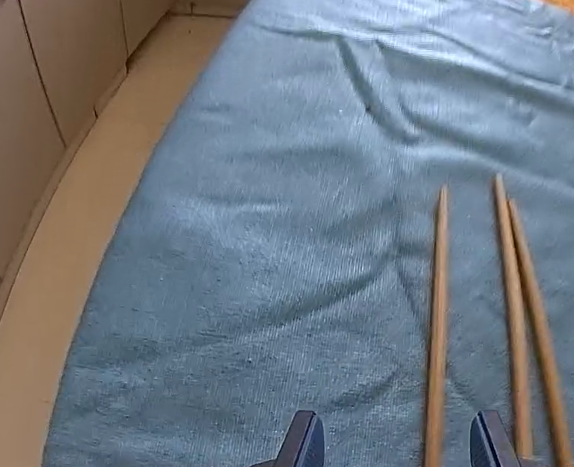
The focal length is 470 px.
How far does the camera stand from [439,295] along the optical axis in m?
0.225

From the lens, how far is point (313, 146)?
0.902 ft

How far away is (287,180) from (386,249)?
67 mm

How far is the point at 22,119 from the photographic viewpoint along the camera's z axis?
0.918 metres

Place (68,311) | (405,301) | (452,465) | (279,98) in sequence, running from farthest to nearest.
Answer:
1. (68,311)
2. (279,98)
3. (405,301)
4. (452,465)

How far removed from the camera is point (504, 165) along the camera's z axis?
28.3 cm

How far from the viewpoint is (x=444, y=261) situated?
0.772 ft

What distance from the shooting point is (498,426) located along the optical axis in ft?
0.313

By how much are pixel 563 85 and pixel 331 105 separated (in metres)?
0.226

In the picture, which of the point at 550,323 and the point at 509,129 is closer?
the point at 550,323

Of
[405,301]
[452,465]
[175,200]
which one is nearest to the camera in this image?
[452,465]

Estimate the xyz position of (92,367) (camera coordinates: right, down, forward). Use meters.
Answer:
(-0.093, 0.057, 0.196)

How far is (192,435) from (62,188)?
115.8 centimetres

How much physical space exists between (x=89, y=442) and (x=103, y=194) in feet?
3.520

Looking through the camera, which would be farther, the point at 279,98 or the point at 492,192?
the point at 279,98

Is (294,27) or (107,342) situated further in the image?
(294,27)

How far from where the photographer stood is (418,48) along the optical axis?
344 mm

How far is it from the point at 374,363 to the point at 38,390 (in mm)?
943

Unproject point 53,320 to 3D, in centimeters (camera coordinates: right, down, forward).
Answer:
(-55.2, 17.2, 96.8)

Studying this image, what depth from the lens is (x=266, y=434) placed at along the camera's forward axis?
18.5 centimetres

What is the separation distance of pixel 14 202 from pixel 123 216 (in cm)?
92.0

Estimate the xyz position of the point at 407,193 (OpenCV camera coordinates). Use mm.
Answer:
(69, -24, 262)

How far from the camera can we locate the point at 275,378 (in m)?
0.199
